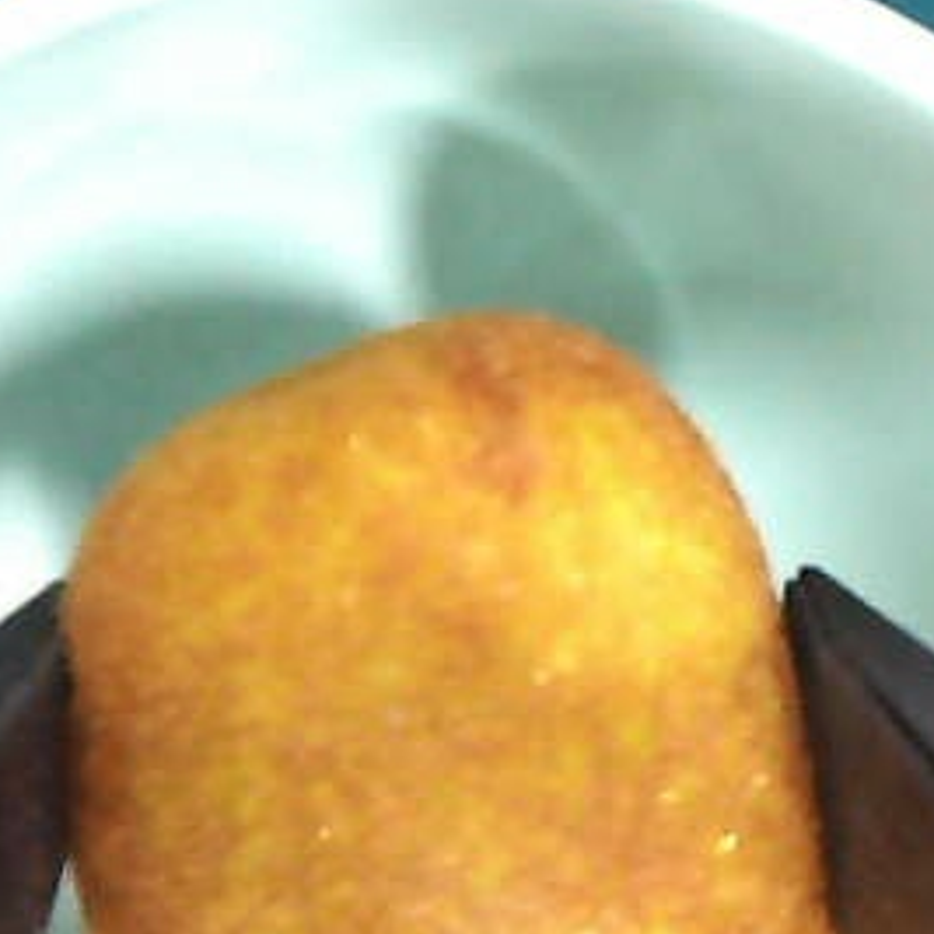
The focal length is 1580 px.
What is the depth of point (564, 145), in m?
0.157
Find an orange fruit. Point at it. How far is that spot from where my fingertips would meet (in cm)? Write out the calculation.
Where the fingertips would meet: at (455, 621), depth ≈ 12.3 cm
Orange fruit: at (442, 781), depth ≈ 10.1 cm
Forward = object depth - fingertip depth = 10.1 - 12.3 = -2.2 cm
Right of the fingertips ≈ -0.1 cm
Down from the fingertips ≈ 0.5 cm
Straight-line distance = sqrt(forward^2 + right^2 + down^2) = sqrt((-2.2)^2 + (-0.1)^2 + 0.5^2) = 2.3 cm
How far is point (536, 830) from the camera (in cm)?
10.2
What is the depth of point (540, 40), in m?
0.142
